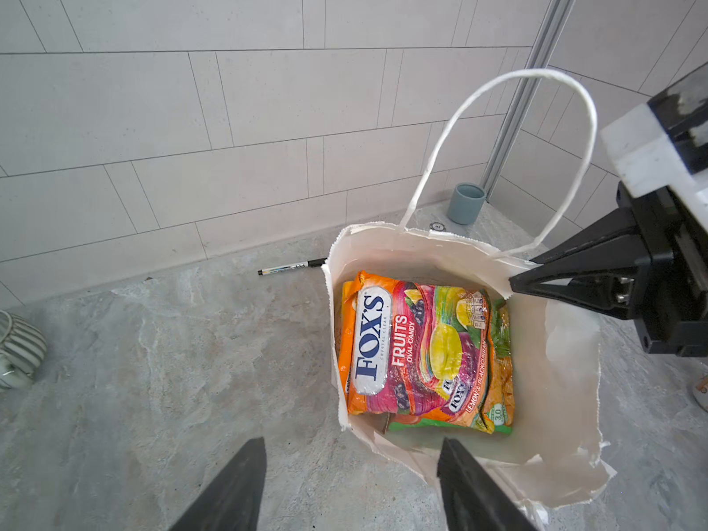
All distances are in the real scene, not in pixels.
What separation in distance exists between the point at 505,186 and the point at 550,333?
0.77 m

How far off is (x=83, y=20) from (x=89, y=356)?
1.389 feet

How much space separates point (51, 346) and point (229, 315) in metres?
0.26

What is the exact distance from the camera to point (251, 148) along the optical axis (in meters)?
0.57

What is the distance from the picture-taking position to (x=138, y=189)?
1.693ft

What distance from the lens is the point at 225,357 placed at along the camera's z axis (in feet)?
1.49

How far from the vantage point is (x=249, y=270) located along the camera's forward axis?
58.8cm

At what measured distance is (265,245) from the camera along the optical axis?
645mm

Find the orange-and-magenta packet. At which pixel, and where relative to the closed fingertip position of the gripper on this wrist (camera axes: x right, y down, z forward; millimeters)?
(401, 350), offset (44, 18, 178)

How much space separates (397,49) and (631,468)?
28.72 inches

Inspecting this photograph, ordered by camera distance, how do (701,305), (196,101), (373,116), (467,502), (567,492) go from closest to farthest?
(467,502)
(701,305)
(567,492)
(196,101)
(373,116)

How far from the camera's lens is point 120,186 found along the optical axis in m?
0.50

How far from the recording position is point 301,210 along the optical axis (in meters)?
0.70

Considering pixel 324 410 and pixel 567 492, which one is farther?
pixel 324 410

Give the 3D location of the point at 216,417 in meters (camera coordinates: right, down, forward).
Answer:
(-0.186, 0.192, 0.392)

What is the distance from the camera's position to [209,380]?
1.402 ft

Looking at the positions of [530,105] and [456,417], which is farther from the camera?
[530,105]

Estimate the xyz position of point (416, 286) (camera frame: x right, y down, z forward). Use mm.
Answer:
(60, 21, 288)
